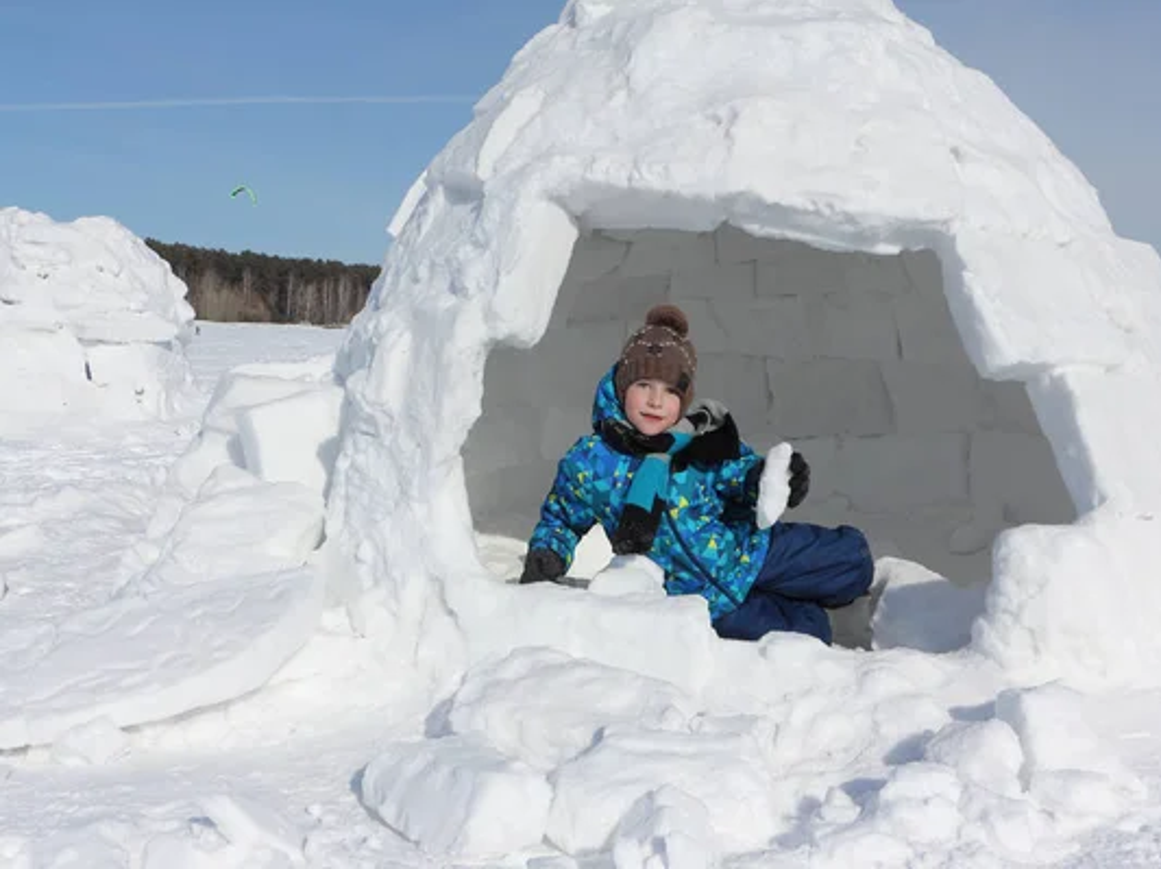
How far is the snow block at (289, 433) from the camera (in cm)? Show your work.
Opposite edges: (319, 388), (319, 494)
Real size ≈ 28.7 cm
Size in pixels = 494 - 388 = 106 px
Focal length ≈ 1210 px
Distance from the camera = focal length · real size / size in pixels = 1210 · 28.7 / 106 = 327.6 cm
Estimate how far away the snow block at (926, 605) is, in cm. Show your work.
Opposite edges: (872, 601), (983, 601)
Real size ≈ 28.1 cm
Size in pixels = 983 - 872 = 111 px
Distance from the camera = focal length · real size / size in pixels = 1210 · 28.1 / 111 = 306.3 cm
